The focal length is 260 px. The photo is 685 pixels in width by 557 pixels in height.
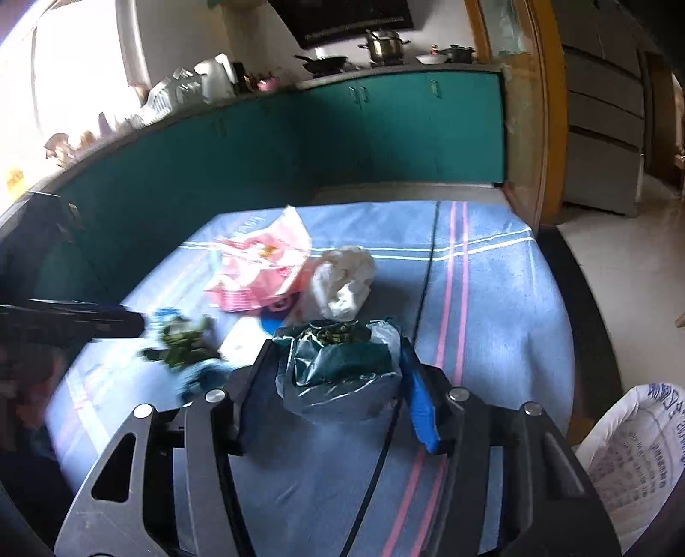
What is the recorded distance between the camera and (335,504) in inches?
4.13

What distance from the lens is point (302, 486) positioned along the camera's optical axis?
115 millimetres

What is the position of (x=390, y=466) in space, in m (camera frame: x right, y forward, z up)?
(0.029, 0.118, -0.105)

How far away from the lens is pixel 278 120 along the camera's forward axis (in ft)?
4.240

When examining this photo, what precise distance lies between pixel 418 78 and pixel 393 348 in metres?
1.601

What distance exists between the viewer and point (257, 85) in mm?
1255

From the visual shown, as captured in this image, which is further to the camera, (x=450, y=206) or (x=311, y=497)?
(x=450, y=206)

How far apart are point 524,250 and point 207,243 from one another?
1.440 feet

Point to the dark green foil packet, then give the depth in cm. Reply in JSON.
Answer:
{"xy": [342, 364], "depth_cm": 10.2}

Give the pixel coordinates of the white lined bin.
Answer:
(629, 450)

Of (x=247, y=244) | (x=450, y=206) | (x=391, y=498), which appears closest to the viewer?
(x=391, y=498)

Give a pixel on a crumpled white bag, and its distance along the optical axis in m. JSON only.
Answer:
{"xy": [342, 283], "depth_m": 0.190}

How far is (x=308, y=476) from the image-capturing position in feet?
0.396

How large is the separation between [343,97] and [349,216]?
55.70 inches

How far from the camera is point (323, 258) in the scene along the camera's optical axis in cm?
19.4

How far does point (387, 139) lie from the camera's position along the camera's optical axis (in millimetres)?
1448

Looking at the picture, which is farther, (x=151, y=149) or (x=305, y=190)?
(x=305, y=190)

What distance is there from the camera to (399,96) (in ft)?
4.061

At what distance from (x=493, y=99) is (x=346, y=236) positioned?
1494mm

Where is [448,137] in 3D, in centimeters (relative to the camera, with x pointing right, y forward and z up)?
(64.7, 131.1, 83.8)
